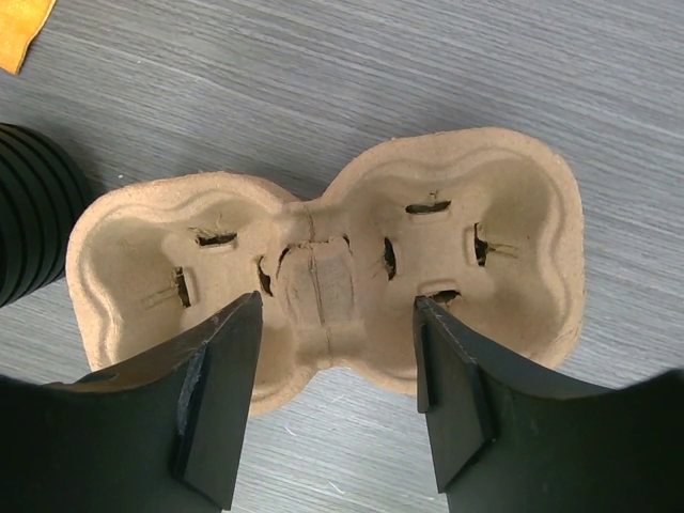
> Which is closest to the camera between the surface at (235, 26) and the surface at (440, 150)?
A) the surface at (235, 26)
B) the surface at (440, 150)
B
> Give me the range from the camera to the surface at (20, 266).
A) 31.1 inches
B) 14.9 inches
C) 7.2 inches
C
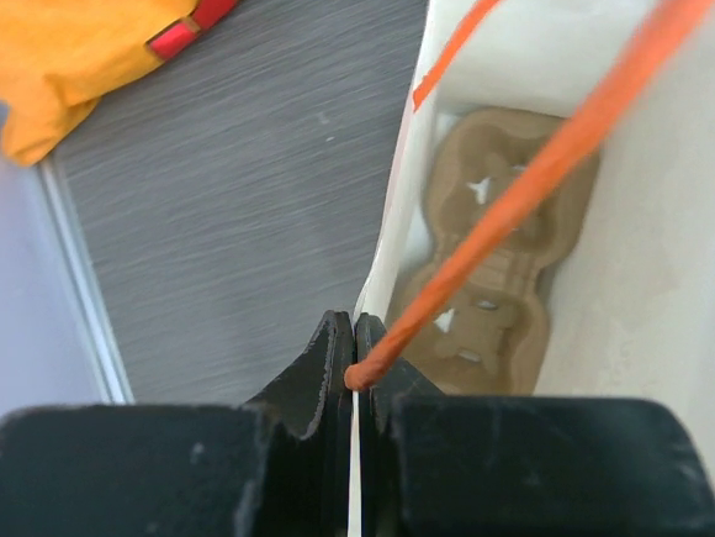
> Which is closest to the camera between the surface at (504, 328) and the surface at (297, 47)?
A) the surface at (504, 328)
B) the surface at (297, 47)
A
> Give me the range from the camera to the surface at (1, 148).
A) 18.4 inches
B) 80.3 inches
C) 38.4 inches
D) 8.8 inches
A
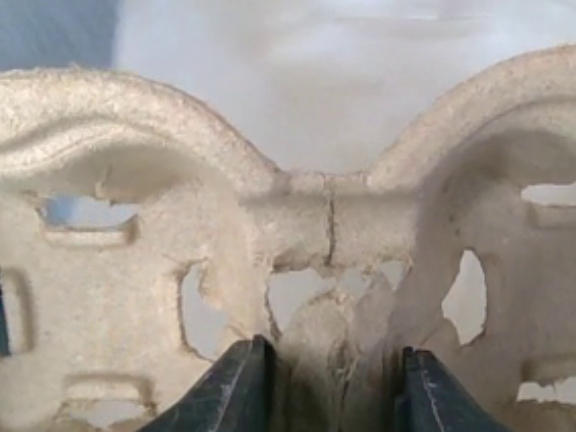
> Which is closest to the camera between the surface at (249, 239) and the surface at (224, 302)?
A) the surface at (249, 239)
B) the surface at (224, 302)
A
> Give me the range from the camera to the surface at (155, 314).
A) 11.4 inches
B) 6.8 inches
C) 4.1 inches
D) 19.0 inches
B
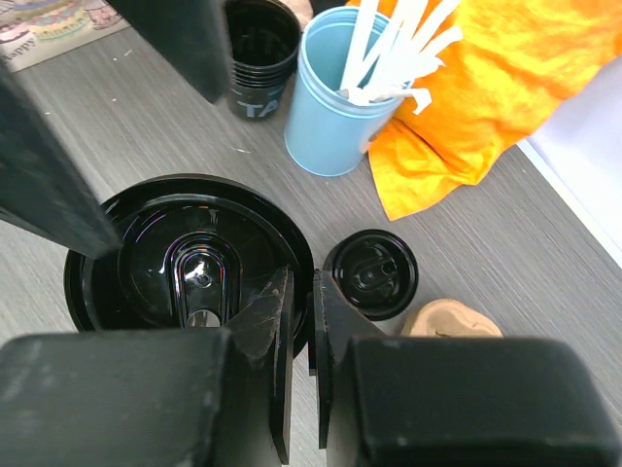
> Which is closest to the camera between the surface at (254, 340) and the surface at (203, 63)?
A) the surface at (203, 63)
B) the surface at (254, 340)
B
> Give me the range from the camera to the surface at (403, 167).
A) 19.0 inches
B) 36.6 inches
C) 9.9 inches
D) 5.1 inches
A
